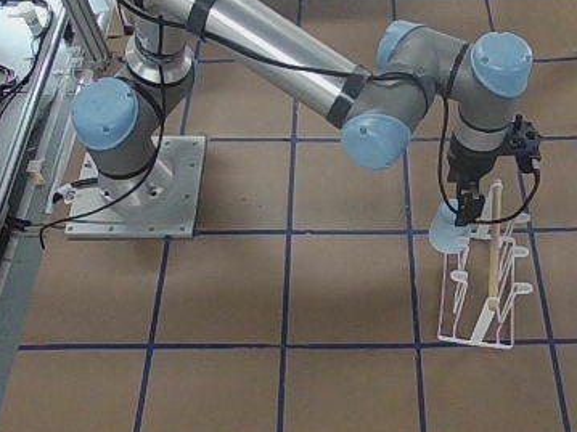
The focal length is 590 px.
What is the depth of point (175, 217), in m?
1.183
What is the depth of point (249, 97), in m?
1.363
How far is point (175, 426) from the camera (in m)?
0.992
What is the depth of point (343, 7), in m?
1.512
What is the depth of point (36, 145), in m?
2.307
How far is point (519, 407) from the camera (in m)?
1.002
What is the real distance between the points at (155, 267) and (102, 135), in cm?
26.3
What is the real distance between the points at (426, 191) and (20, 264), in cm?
154.9
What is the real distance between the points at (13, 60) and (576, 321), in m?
2.327
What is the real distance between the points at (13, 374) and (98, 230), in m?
0.309
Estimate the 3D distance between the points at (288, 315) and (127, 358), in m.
0.293
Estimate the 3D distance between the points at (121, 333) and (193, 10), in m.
0.613
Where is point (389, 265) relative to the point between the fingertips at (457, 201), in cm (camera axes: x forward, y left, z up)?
13.6, 10.5, -11.0
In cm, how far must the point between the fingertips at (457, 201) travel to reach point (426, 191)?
22.4
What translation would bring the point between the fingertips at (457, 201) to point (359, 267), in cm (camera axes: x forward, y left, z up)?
13.4, 16.4, -11.3
